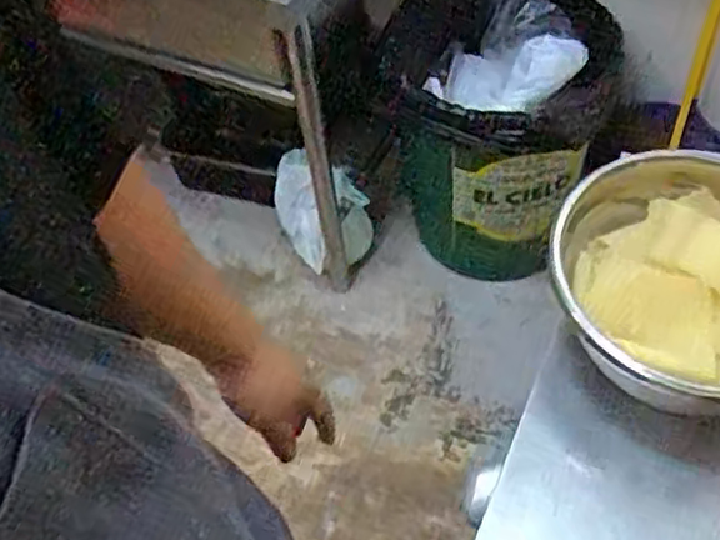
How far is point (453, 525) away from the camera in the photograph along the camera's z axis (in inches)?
55.55

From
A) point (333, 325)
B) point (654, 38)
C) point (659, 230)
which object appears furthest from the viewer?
point (333, 325)

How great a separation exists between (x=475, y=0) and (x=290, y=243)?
1.978 ft

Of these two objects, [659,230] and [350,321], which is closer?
[659,230]

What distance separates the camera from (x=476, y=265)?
170.0 cm

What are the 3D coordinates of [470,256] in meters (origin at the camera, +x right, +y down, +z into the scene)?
(0.237, -0.028, 1.693)

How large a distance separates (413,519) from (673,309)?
85.3cm

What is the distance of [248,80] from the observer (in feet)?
4.471

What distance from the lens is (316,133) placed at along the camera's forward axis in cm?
139.8

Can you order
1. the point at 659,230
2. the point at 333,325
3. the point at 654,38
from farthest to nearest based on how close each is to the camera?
the point at 333,325 > the point at 654,38 > the point at 659,230

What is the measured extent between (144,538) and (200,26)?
116.4 centimetres

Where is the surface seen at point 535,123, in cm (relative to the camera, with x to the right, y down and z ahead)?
(29.4, -24.6, 130.4)

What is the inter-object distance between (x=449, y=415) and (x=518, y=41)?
0.700 m

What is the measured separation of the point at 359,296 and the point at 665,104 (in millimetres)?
737

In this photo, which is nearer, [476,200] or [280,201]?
[476,200]

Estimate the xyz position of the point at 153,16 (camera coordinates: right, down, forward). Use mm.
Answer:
(-338, -419, 1348)

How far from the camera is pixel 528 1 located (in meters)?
1.414

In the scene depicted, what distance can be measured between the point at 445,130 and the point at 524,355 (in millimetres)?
472

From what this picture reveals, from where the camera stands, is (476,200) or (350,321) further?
(350,321)

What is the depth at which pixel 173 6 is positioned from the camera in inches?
52.22

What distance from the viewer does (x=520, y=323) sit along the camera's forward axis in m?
1.565

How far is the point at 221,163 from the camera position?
5.641 ft

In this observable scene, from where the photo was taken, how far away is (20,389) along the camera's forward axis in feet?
0.815
